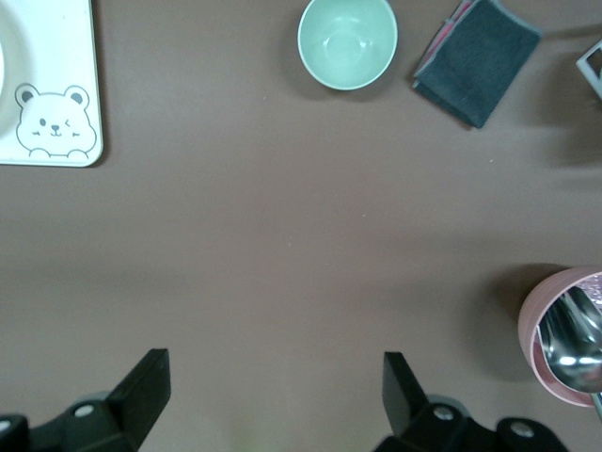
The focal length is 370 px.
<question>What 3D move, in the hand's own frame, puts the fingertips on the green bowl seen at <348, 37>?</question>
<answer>Right 7.3 cm; up 27.1 cm; forward 34.4 cm.</answer>
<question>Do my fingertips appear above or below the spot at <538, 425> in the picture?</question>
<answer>Above.</answer>
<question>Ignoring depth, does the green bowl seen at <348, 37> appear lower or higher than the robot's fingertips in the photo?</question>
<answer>Higher.</answer>
